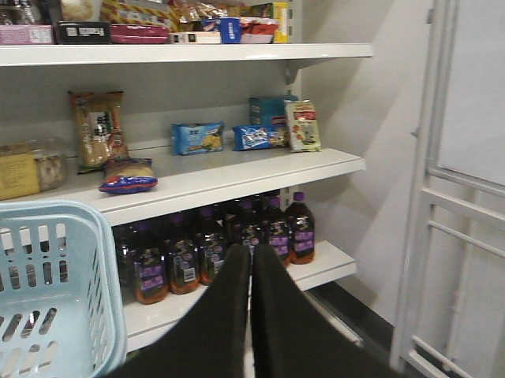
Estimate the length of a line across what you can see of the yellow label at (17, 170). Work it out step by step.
Real span ≈ 9.1 cm
Edge pixels: (15, 153), (20, 196)
Apparent span = √((20 − 15)² + (196 − 153)²) = 43 px
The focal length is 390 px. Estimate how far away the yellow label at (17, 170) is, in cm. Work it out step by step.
Distance from the camera = focal length × real span / apparent span = 390 × 9.1 / 43 = 82.5 cm
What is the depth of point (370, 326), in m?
1.405
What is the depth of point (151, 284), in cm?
93.1
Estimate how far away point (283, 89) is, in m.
1.298
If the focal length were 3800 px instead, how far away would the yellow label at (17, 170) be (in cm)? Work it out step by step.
Distance from the camera = focal length × real span / apparent span = 3800 × 9.1 / 43 = 804.2 cm
